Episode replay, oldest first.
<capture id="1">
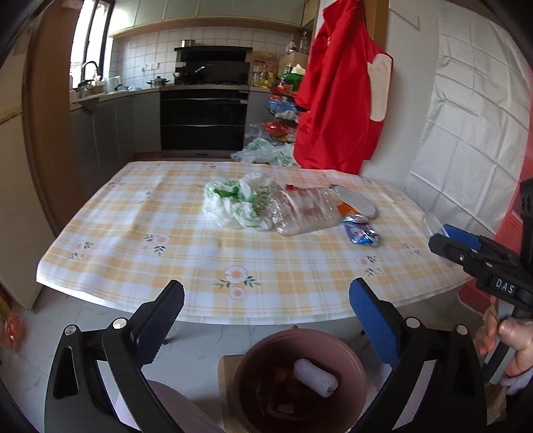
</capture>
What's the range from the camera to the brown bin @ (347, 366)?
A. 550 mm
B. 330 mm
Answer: B
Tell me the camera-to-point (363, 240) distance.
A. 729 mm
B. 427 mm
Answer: B
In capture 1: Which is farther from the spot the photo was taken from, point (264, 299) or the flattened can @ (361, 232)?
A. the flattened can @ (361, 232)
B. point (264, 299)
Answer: A
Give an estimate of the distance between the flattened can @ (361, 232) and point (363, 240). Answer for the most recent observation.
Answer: 19 mm.
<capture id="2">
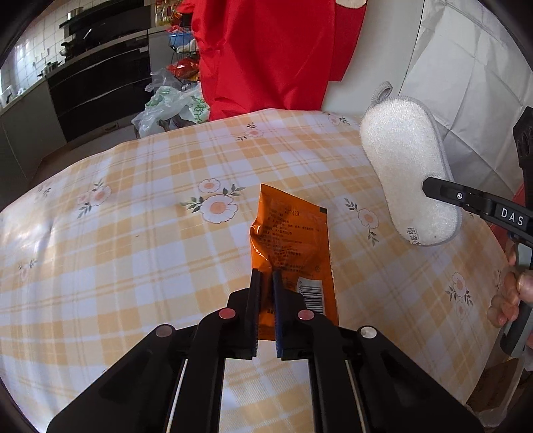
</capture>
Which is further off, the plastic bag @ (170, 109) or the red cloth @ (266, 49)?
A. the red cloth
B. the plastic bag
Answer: B
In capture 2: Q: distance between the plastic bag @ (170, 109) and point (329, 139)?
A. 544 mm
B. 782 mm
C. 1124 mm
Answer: B
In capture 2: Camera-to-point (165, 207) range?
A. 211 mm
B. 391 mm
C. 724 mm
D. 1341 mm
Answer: A
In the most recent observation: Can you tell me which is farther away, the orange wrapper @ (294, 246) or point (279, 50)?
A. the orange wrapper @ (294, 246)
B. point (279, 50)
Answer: B
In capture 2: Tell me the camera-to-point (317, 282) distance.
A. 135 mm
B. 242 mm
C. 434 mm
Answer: A
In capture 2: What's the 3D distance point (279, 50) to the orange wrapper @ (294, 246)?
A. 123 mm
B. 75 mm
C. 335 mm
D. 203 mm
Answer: C
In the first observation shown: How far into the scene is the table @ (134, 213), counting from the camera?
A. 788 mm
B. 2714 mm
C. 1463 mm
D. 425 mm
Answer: D
